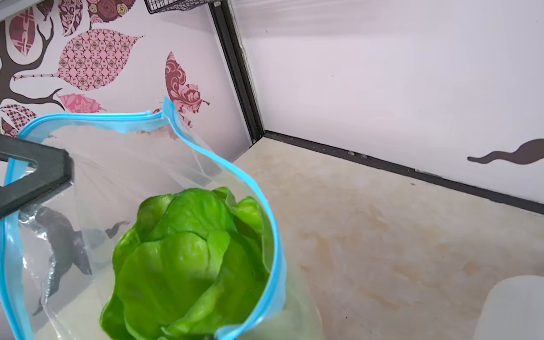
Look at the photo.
Checking: how far is point x=411, y=207 from my camera right now (m)?
Around 0.497 metres.
Point x=543, y=179 is how far from the camera (m)?
It's 0.468 metres away.
Which is farther from the spot the photo was taken from, point x=7, y=206 or point x=374, y=321?
point x=374, y=321
Let me know the depth of point x=431, y=259. Give it in m.
Its depth is about 0.426 metres.
Depth estimate for point x=1, y=59, please. Give it in m.
That's 0.398 metres.
Say whether point x=528, y=328 is located less than 0.2 metres from the camera that shot this. True or false?
False.
Distance, point x=411, y=207 to point x=431, y=259 (m)?
I'd say 0.090 metres.
Estimate the distance that separates point x=7, y=206 and point x=528, y=328. Give it in m.
It's about 0.393 metres.
